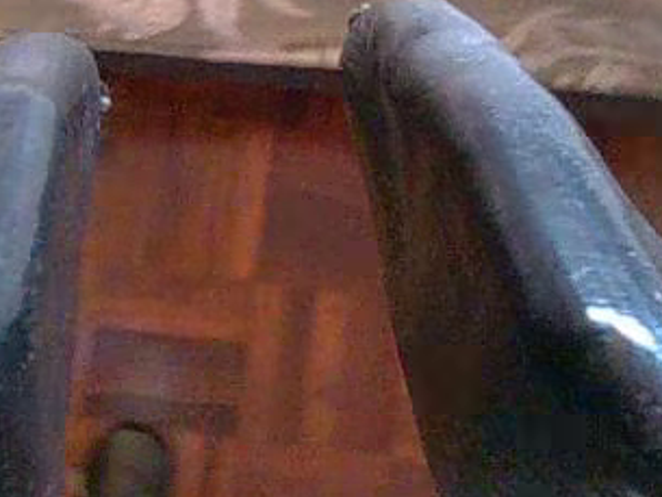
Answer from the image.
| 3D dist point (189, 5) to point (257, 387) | 384 mm |
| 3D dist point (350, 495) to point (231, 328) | 170 mm |
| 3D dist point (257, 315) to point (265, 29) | 323 mm |
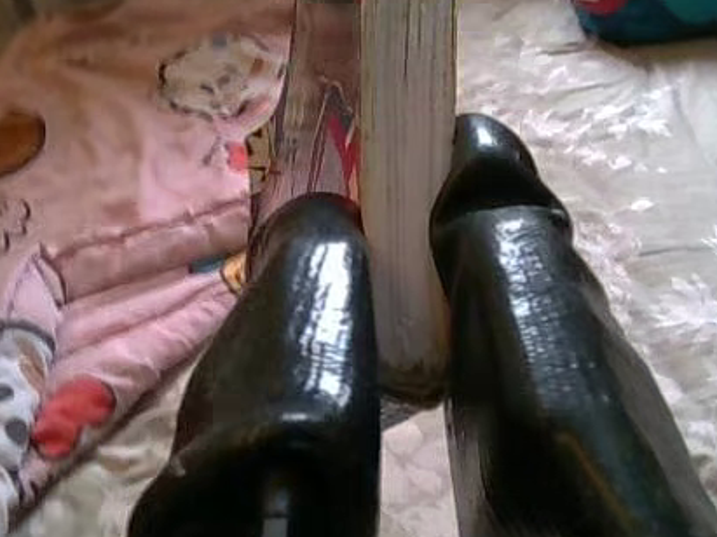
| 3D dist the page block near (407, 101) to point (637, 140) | 811 mm |
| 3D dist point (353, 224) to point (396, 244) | 6 mm |
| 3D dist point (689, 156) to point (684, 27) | 289 mm |
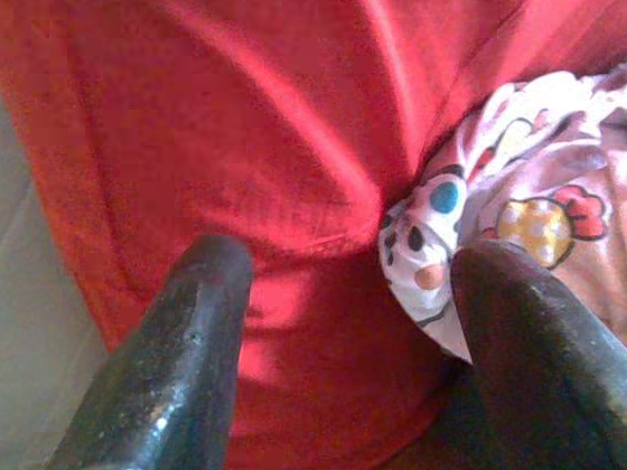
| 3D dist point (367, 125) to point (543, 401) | 232 mm |
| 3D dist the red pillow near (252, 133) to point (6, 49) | 106 mm |
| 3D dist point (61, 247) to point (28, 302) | 143 mm |
